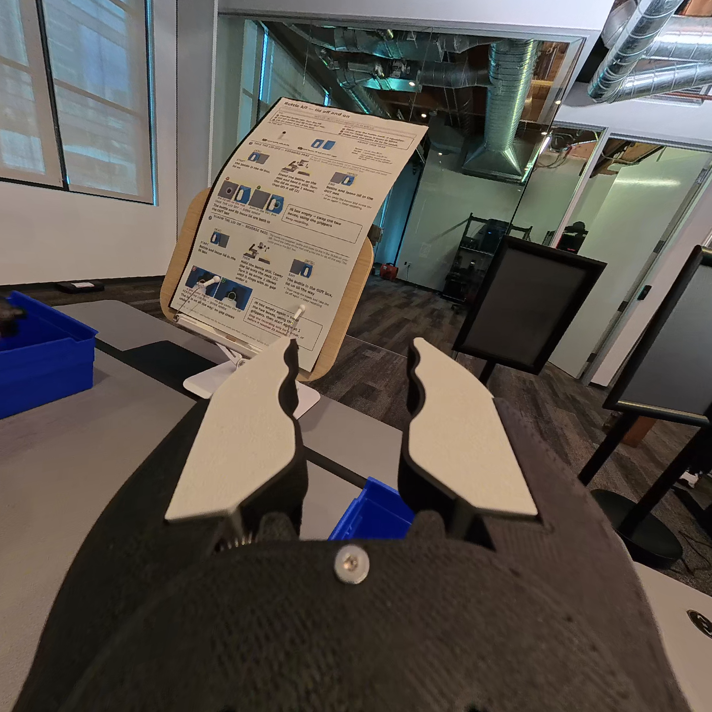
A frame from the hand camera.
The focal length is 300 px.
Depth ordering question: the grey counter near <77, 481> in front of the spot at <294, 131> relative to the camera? Yep
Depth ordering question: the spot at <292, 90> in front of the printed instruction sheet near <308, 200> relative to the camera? Nope
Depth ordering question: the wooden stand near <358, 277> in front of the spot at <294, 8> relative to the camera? Yep
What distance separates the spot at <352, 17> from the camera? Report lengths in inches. ~87.5 inches
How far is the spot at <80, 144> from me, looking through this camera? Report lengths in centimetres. ~236.0 centimetres
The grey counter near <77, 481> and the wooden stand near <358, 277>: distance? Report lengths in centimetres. ~42.3 centimetres
